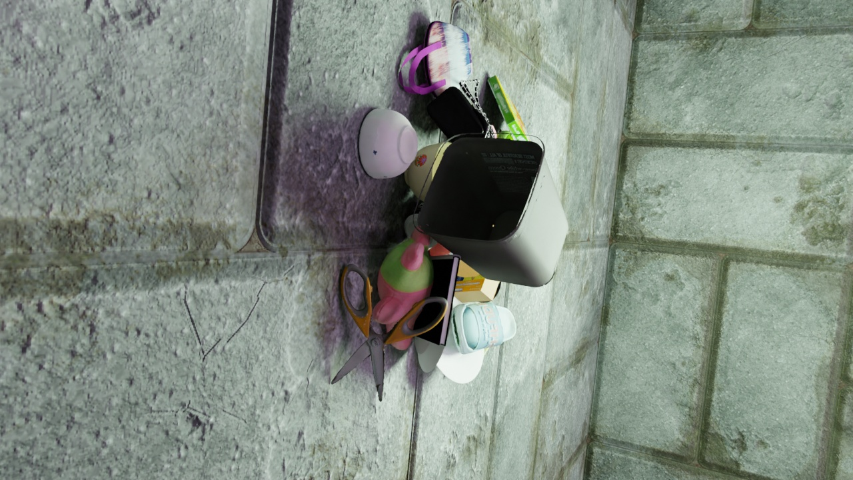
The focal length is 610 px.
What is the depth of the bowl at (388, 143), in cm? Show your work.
Endpoints: (388, 108), (388, 178)
Real size ~ 11.3 cm
Size in the image = 178 - 108 = 70 px
Depth = focal length * real size / size in the image = 610 * 11.3 / 70 = 98.5 cm
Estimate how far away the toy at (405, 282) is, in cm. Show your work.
Endpoints: (426, 234), (387, 330)
Real size ~ 18.0 cm
Size in the image = sqrt((426 - 387)**2 + (330 - 234)**2) = 104 px
Depth = focal length * real size / size in the image = 610 * 18.0 / 104 = 105.6 cm
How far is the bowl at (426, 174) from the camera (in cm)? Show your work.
Endpoints: (448, 140), (419, 200)
Real size ~ 11.9 cm
Size in the image = sqrt((448 - 419)**2 + (200 - 140)**2) = 67 px
Depth = focal length * real size / size in the image = 610 * 11.9 / 67 = 108.3 cm
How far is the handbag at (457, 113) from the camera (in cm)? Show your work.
Endpoints: (427, 106), (497, 136)
Real size ~ 14.0 cm
Size in the image = sqrt((497 - 427)**2 + (136 - 106)**2) = 76 px
Depth = focal length * real size / size in the image = 610 * 14.0 / 76 = 112.4 cm
